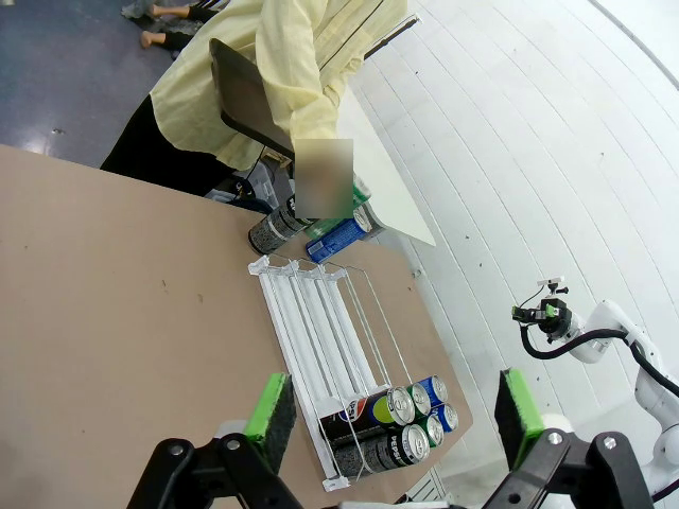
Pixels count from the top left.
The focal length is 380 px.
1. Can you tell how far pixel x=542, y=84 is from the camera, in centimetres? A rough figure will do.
191 centimetres
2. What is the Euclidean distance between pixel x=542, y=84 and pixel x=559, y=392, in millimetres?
1739 millimetres
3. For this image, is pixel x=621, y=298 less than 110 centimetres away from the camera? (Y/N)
N
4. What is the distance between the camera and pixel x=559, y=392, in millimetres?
1588 millimetres
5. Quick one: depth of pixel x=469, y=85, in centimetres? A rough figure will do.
218 centimetres
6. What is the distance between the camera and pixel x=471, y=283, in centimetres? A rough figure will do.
198 centimetres
